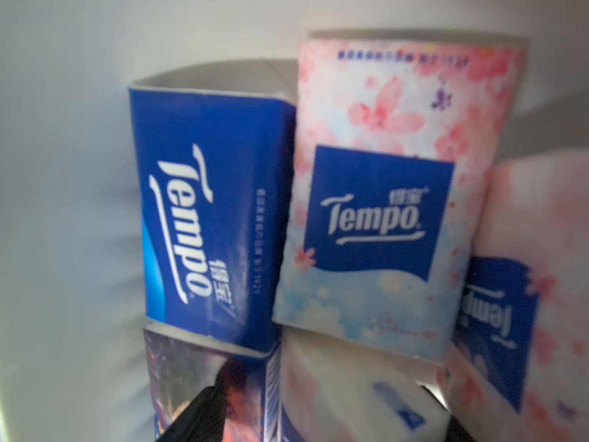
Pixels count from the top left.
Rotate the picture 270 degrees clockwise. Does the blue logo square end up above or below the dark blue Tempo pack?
above
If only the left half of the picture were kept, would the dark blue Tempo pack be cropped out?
no
